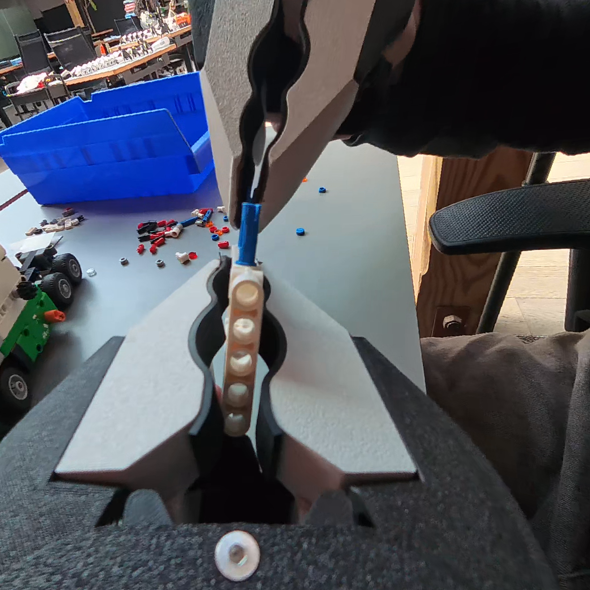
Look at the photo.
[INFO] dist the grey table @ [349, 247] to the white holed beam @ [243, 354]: 24 cm
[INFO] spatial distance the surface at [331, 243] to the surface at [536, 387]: 20 cm
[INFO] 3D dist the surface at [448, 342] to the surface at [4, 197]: 71 cm
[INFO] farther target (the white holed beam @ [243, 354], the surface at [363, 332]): the surface at [363, 332]
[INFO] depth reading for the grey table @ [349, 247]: 32 cm
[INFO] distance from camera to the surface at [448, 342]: 40 cm
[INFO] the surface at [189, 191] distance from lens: 45 cm
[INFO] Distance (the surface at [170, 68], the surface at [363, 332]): 510 cm
